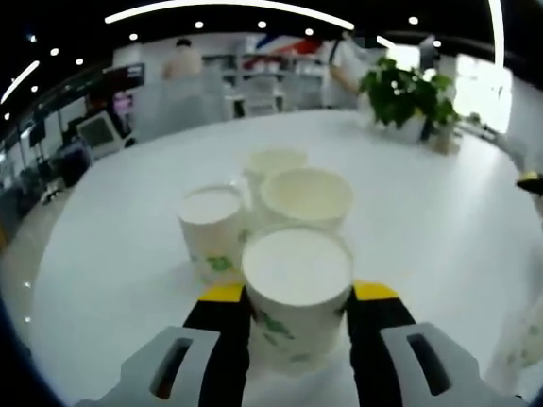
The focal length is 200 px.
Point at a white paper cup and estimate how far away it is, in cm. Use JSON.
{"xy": [314, 196], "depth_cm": 16.6}
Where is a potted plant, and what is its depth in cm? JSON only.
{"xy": [402, 97], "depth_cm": 50.7}
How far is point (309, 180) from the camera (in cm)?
18.1
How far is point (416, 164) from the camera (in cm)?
45.0
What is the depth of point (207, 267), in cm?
14.8
